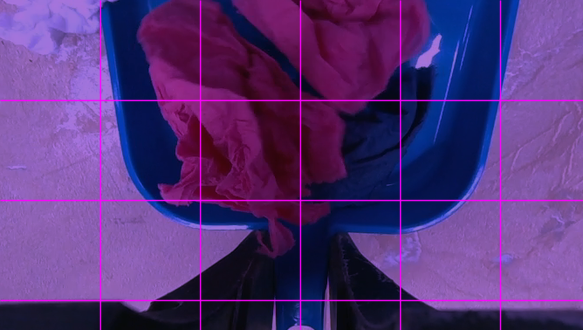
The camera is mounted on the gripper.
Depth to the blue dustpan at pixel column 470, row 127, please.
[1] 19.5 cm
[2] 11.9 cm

2

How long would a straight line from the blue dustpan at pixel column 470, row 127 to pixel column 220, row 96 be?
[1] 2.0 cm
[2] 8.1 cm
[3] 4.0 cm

2

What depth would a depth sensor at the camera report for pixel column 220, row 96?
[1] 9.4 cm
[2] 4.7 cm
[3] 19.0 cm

1

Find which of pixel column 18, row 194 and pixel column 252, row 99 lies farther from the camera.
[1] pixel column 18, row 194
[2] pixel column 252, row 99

1

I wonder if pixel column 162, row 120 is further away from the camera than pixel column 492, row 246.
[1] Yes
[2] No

2

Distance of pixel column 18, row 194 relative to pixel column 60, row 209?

1.6 cm

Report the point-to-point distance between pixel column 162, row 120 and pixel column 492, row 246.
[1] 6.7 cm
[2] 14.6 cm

2

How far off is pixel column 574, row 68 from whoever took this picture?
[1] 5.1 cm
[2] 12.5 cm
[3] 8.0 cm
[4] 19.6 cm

2

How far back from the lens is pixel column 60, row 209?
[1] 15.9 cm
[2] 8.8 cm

1

